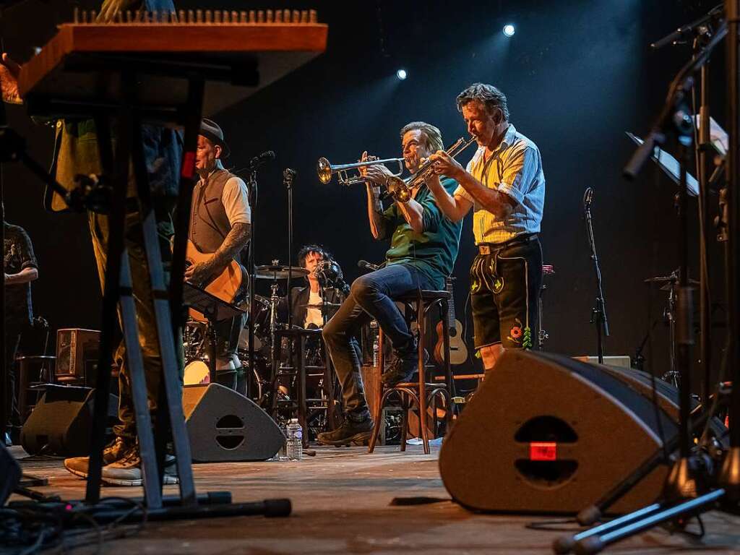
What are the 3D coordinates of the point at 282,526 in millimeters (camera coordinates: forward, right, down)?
(1873, -187, 534)

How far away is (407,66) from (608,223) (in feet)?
9.36

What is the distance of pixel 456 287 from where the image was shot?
10039 mm

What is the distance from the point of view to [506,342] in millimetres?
3910

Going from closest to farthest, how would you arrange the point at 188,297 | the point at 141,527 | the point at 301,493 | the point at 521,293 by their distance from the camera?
the point at 141,527 < the point at 301,493 < the point at 521,293 < the point at 188,297

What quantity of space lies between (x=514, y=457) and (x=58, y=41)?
55.0 inches

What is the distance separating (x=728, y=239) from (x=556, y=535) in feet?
2.24

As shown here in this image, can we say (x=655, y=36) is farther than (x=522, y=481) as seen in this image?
Yes

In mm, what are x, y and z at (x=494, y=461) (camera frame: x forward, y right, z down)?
(2121, 303, 447)

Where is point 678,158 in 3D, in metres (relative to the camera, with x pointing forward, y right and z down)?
(1.69, 0.60, -0.23)

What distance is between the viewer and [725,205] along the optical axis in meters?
2.53

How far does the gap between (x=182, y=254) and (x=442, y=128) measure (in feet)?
26.5

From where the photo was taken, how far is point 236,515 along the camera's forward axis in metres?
1.99

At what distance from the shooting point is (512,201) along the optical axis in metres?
4.00

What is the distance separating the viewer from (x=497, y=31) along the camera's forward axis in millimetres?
9547

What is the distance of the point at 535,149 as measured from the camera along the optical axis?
164 inches

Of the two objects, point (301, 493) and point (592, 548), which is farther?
point (301, 493)

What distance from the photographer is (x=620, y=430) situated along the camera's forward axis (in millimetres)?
1999

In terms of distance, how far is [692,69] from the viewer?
163cm

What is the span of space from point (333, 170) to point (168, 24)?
4191 millimetres

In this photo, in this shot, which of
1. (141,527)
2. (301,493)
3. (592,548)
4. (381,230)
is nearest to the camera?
(592,548)

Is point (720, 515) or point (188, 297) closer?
point (720, 515)

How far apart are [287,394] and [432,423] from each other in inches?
104
